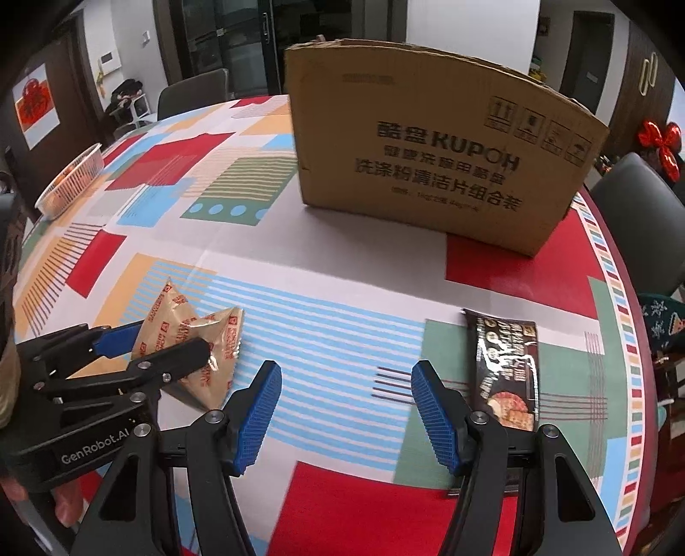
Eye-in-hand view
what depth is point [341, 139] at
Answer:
16.8 cm.
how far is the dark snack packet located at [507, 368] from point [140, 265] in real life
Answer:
32.8 cm.
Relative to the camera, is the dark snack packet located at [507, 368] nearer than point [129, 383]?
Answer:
No.
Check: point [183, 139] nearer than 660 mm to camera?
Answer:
Yes.
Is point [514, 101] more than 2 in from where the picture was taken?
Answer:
Yes.
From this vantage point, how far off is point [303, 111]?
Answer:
15.4 cm.
